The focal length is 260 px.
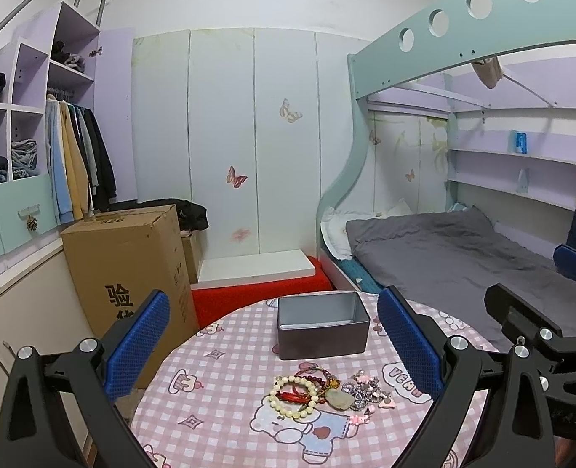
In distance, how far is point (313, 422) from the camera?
26.5 centimetres

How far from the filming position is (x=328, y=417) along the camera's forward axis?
0.27m

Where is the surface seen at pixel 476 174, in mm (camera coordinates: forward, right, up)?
(1496, 1380, 404)

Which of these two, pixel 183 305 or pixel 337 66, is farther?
pixel 337 66

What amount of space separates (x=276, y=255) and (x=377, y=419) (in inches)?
53.78

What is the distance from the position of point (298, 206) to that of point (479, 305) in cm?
116.6

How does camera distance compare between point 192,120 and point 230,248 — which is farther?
point 230,248

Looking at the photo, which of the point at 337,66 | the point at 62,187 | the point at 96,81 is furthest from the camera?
the point at 337,66

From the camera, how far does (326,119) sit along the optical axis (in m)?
1.48

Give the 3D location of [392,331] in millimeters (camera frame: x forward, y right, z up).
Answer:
(99, 44, -42)

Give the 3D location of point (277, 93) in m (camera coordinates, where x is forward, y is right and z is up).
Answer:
(1.373, -0.055, 0.821)

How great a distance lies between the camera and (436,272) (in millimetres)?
992

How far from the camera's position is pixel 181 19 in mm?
1097

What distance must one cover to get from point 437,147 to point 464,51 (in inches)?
48.89

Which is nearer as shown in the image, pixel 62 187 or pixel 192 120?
pixel 62 187

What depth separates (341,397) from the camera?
0.30 m

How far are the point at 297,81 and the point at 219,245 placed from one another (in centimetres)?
111.3

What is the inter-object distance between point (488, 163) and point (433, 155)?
1.492 ft

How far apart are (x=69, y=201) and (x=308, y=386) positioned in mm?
1122

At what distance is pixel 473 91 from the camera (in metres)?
1.32

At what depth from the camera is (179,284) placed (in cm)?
96.6

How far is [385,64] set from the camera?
3.375 ft

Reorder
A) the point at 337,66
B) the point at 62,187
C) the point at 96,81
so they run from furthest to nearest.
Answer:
1. the point at 337,66
2. the point at 96,81
3. the point at 62,187
